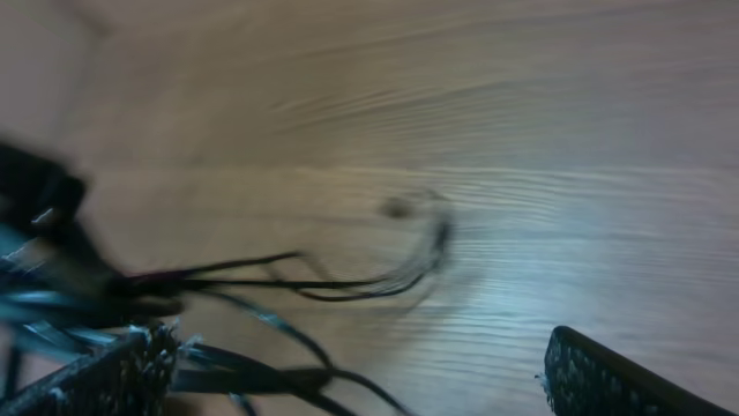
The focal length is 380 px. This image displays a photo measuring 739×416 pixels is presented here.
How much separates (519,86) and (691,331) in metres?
0.31

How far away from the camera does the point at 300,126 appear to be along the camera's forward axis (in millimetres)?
593

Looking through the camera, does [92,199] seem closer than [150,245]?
No

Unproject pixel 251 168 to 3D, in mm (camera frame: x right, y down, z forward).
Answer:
(-186, -62, 607)

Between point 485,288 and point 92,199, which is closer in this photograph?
point 485,288

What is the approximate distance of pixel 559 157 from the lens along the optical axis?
1.378 ft

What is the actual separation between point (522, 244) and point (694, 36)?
29.4 centimetres

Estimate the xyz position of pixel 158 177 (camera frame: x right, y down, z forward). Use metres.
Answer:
(-0.387, -0.054, 0.696)

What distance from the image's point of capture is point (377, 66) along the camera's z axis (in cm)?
57.0

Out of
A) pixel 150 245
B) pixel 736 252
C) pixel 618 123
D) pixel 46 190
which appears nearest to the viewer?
pixel 46 190

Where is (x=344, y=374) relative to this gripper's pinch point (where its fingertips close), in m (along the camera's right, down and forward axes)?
(-0.025, 0.163, 0.343)

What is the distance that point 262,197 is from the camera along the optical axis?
57.7cm

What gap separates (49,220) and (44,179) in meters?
0.02

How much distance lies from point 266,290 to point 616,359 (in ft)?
1.61

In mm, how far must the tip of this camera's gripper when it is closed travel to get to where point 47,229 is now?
160

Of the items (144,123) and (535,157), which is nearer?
(535,157)

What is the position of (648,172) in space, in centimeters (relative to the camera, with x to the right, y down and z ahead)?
(28.9, -3.4, 38.0)

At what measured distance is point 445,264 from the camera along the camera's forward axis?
1.421 feet

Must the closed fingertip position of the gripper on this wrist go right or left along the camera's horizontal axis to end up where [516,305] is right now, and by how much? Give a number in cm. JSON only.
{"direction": "right", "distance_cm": 15.7}

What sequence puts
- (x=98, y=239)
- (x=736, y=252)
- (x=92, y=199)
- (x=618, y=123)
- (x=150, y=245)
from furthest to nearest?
1. (x=92, y=199)
2. (x=98, y=239)
3. (x=150, y=245)
4. (x=618, y=123)
5. (x=736, y=252)

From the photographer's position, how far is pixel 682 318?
33.3cm

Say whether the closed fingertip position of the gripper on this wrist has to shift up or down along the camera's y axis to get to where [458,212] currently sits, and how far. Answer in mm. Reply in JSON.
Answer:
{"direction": "up", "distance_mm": 28}

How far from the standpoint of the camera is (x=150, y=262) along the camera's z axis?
0.63 meters

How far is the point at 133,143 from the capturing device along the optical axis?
0.76m

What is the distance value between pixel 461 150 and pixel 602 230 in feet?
0.59

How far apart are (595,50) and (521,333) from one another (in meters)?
0.34

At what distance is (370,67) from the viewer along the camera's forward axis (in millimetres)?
575
